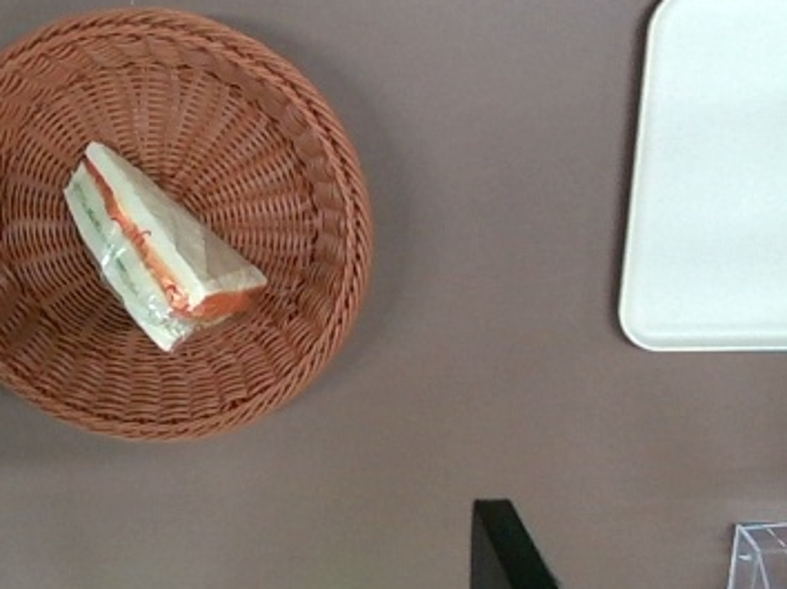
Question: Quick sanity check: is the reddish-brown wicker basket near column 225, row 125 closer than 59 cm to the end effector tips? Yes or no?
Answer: yes

